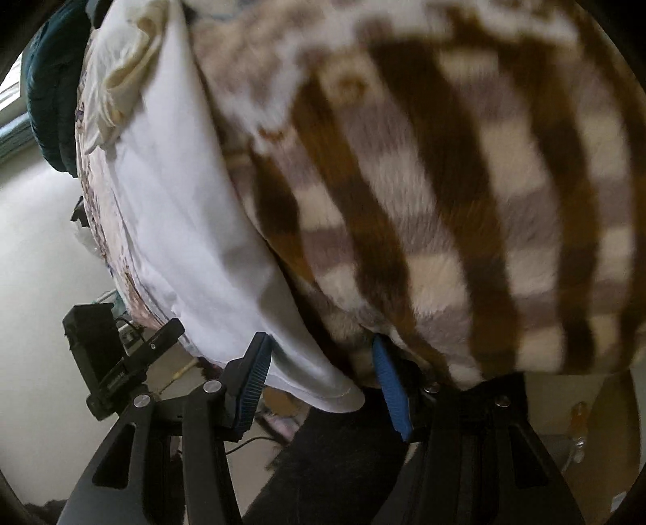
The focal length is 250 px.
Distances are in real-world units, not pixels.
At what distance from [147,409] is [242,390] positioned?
1.40 inches

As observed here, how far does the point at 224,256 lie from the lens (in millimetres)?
106

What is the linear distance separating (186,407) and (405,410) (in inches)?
2.79

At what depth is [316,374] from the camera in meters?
0.125

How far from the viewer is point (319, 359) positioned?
124mm

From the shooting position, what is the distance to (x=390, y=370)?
0.092 m

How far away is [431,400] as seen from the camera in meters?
0.069

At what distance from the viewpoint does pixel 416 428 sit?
60 millimetres

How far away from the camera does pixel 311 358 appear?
12.2cm

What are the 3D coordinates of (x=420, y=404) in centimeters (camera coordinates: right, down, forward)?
(3.2, 4.4, 7.0)

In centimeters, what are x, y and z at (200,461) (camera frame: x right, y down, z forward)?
(-3.1, 4.7, 4.2)

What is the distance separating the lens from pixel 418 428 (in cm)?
6.0

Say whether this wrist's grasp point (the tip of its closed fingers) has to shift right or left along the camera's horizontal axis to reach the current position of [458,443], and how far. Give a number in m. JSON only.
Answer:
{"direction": "right", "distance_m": 0.035}

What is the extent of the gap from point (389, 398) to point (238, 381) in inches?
2.33

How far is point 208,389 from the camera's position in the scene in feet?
0.234

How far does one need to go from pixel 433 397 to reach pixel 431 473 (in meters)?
0.031

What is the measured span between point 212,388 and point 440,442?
7.4cm

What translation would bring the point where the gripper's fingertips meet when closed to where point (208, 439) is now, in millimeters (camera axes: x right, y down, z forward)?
(-32, 8, -80)

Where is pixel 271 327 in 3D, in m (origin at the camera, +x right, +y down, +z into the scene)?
(-0.026, 0.027, 0.117)
